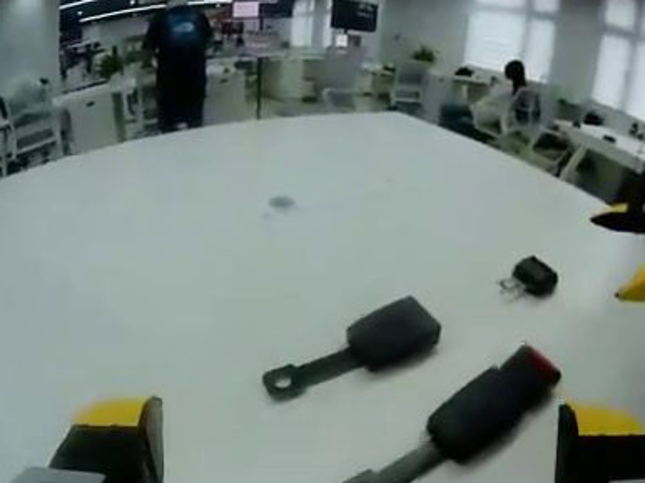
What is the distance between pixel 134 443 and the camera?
0.072m

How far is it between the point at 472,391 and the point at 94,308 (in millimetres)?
372

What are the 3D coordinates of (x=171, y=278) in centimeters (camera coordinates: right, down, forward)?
(-17.2, 4.1, 37.8)

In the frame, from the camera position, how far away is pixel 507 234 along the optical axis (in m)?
0.505

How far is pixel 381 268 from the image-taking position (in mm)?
416

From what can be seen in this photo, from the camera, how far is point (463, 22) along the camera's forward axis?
4.491m

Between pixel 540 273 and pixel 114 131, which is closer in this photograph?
pixel 540 273

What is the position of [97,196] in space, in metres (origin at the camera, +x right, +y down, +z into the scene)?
(-0.408, -0.080, 0.549)

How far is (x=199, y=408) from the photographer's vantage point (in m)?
0.246

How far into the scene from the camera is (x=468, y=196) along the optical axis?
622mm

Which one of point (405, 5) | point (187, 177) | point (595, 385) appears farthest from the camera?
point (405, 5)

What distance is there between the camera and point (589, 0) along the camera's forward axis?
2780 millimetres

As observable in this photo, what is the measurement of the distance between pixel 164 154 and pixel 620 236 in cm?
99.8

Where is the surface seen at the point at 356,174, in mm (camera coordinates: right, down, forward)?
(65, -128, 674)

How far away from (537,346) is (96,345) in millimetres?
441

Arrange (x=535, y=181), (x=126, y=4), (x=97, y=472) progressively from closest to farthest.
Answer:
(x=97, y=472) < (x=535, y=181) < (x=126, y=4)

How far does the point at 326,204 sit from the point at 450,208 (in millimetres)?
210

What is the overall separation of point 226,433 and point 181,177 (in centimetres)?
50.3

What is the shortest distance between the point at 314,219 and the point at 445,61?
18.433 ft

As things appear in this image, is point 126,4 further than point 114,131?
Yes

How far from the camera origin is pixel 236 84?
294.3cm

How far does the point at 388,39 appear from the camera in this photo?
5.698 meters

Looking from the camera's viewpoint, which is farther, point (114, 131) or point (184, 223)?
point (114, 131)
